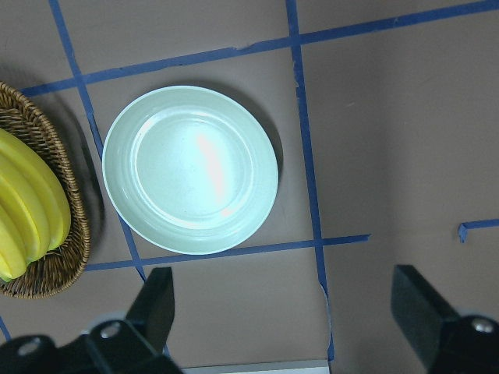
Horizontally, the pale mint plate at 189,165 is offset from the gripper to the left.
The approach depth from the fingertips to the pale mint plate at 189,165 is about 26.5 centimeters.
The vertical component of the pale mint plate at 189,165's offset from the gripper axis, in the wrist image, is 0.8 centimeters up.
